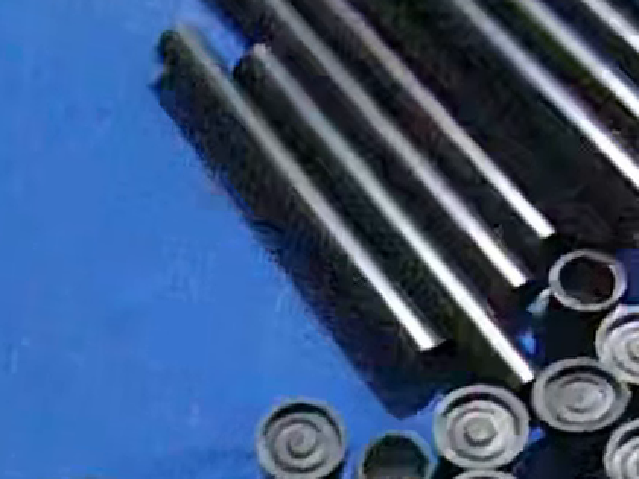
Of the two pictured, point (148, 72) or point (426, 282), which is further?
point (148, 72)

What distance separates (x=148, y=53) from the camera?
0.597 m

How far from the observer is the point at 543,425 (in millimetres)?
446

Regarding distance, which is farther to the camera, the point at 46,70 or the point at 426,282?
the point at 46,70

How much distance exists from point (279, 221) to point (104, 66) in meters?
0.135

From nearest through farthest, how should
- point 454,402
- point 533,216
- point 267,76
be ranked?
point 454,402
point 533,216
point 267,76

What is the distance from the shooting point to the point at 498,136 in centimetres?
53.9

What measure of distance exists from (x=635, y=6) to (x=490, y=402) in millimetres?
212

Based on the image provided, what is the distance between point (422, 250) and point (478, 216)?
3.3cm

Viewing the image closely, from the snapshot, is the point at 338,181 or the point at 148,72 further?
the point at 148,72

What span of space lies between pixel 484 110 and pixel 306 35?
0.099 m

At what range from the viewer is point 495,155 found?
537 mm

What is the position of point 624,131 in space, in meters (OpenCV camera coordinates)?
(0.132, -0.046, 0.516)

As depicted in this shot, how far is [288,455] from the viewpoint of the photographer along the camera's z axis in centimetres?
44.9

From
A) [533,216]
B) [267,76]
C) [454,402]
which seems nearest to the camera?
[454,402]

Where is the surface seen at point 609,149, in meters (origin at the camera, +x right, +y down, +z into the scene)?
(0.124, -0.038, 0.510)

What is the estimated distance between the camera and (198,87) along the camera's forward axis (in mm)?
578

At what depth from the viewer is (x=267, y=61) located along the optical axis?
0.578m

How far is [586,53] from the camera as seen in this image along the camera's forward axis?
1.785 ft

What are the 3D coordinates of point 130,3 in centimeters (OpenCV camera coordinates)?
(-9.7, -12.0, 61.7)

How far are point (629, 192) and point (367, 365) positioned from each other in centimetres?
13.3

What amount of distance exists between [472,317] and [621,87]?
131 mm

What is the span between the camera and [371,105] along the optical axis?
55.7 cm
